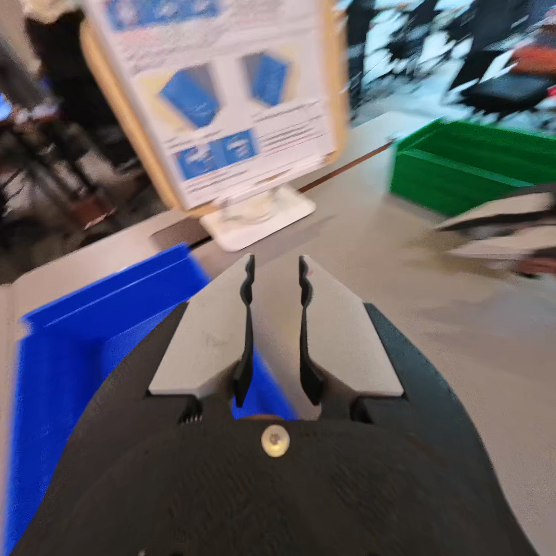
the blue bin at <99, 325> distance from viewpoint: 13.5 inches
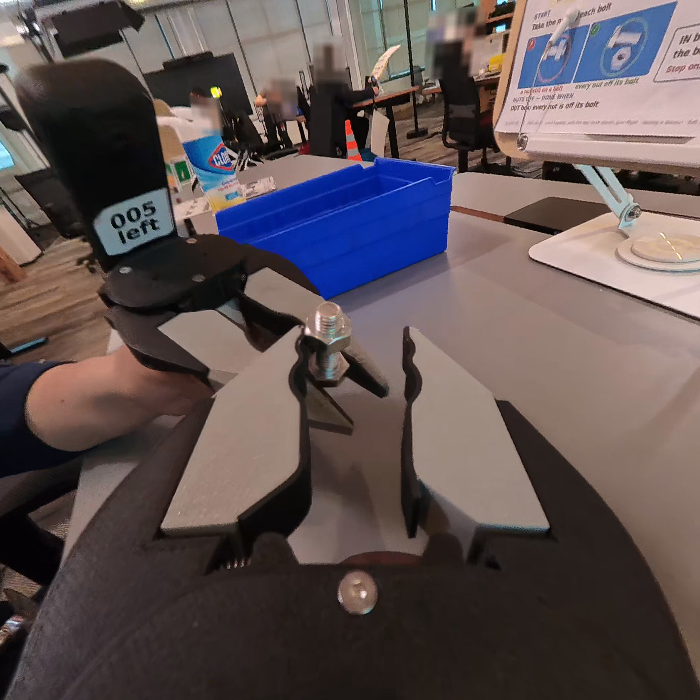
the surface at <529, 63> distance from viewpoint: 12.8 inches
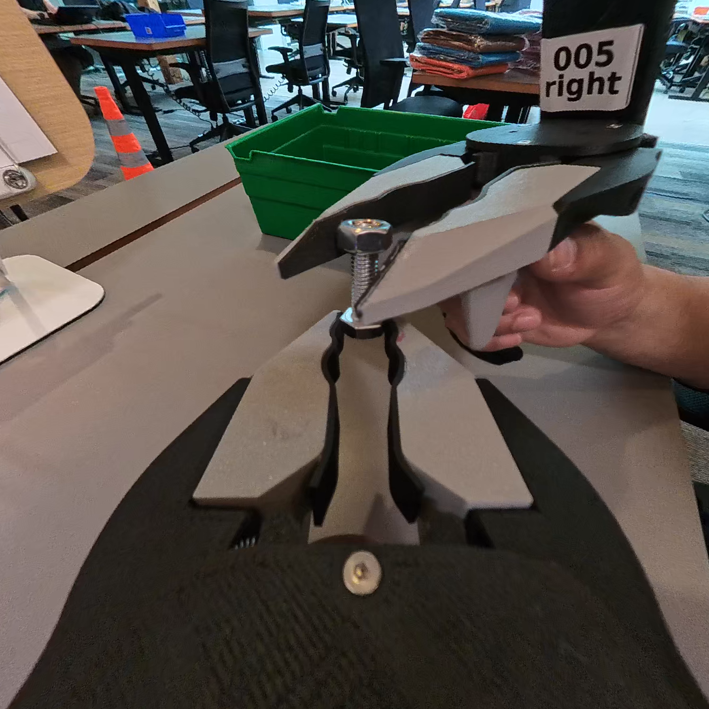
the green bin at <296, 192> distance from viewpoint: 13.7 inches
